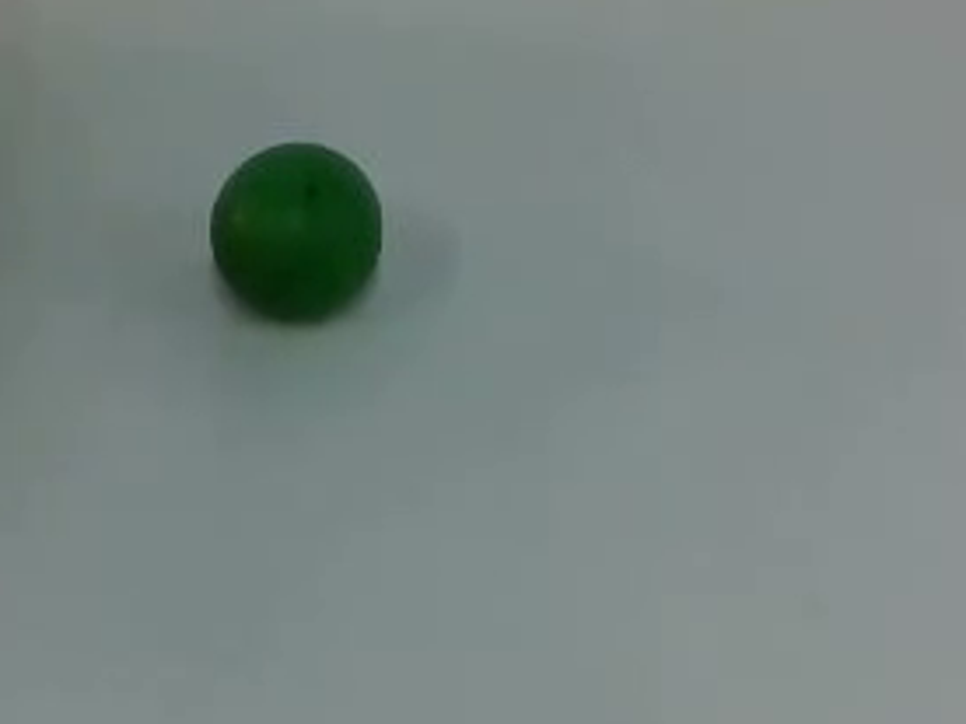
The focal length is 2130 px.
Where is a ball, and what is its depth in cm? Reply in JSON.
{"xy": [292, 225], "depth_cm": 53.0}
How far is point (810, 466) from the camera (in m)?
0.513
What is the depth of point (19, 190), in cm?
59.0
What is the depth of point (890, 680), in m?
0.472
